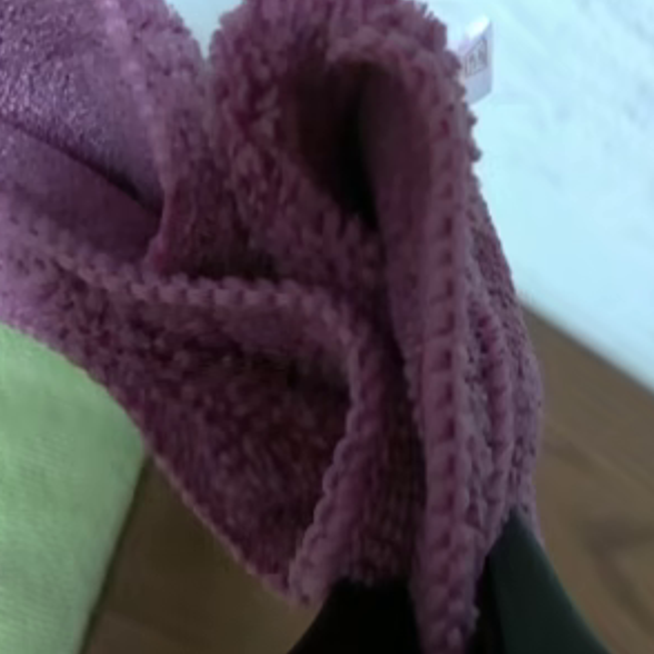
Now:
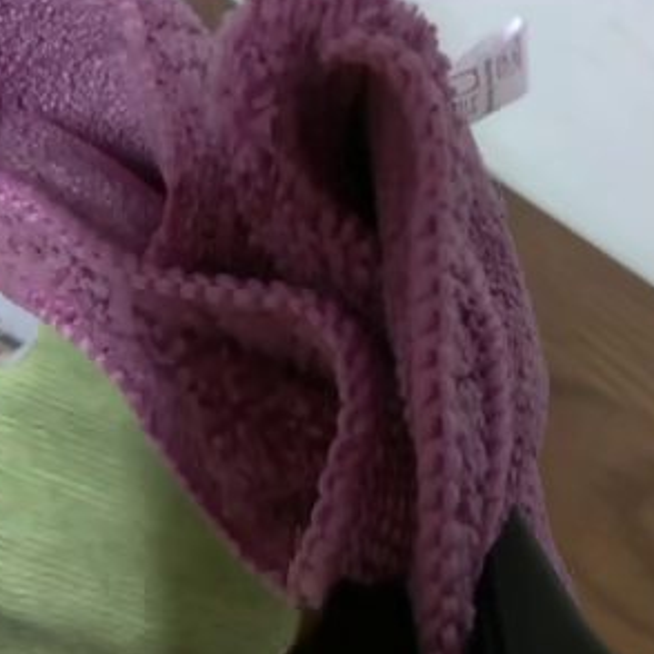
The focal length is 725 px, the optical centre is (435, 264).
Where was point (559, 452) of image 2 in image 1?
hidden
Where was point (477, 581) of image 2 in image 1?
on the gripper
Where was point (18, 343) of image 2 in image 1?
out of view
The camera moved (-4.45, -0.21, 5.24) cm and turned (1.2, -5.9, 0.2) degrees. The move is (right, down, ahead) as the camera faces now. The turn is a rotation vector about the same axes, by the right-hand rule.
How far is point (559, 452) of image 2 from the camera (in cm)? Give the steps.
Same point in image 1: hidden, so can't triangulate
Estimated depth ≈ 28.1 cm
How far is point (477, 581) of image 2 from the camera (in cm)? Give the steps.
Same point in image 1: it moves with the camera, so can't triangulate
Estimated depth ≈ 6.6 cm
